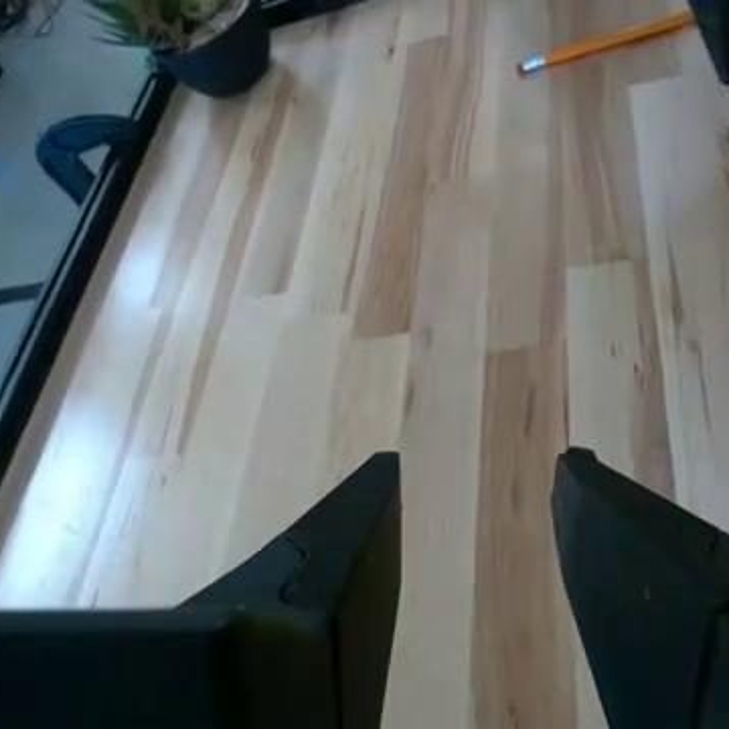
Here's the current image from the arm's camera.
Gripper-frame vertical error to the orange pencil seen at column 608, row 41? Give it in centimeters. You'd move 11.5 centimeters up.
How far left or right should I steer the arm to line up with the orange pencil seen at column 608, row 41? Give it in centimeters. Roughly 11.4 centimeters right.
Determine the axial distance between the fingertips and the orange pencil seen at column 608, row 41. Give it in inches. Something like 15.9 inches.
